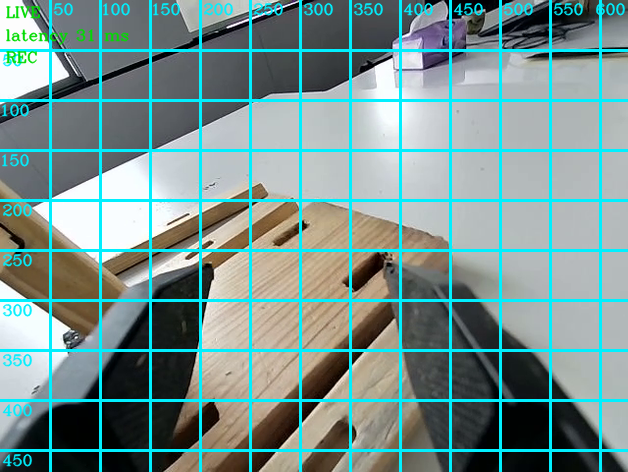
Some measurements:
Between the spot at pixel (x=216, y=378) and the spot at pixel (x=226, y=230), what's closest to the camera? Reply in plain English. Between the spot at pixel (x=216, y=378) and the spot at pixel (x=226, y=230), the one that comes first in depth is the spot at pixel (x=216, y=378).
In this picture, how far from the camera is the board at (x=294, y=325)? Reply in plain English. The image puts the board at (x=294, y=325) at a depth of 17.0 centimeters.
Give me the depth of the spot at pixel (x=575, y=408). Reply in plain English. From where the picture was taken, the spot at pixel (x=575, y=408) is about 4.6 centimeters away.
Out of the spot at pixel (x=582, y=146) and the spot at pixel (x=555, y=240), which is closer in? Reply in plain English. Of the two, the spot at pixel (x=582, y=146) and the spot at pixel (x=555, y=240), the one nearest the camera is the spot at pixel (x=555, y=240).
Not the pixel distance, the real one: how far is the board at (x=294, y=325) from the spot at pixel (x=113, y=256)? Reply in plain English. The Euclidean distance from the board at (x=294, y=325) to the spot at pixel (x=113, y=256) measures 25.8 centimeters.
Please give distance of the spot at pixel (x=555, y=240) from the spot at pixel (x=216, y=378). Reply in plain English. The distance of the spot at pixel (x=555, y=240) from the spot at pixel (x=216, y=378) is about 22.1 centimeters.
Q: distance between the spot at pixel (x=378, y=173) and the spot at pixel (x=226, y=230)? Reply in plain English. Measured point to point, the spot at pixel (x=378, y=173) and the spot at pixel (x=226, y=230) are 17.7 centimeters apart.
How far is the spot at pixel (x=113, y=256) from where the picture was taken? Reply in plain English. Looking through the camera, the spot at pixel (x=113, y=256) is about 32.6 centimeters away.
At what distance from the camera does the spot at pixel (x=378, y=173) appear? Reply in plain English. The distance between the camera and the spot at pixel (x=378, y=173) comes out to 33.2 centimeters.
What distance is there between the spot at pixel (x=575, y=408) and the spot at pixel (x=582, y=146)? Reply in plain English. The direct distance between the spot at pixel (x=575, y=408) and the spot at pixel (x=582, y=146) works out to 30.8 centimeters.
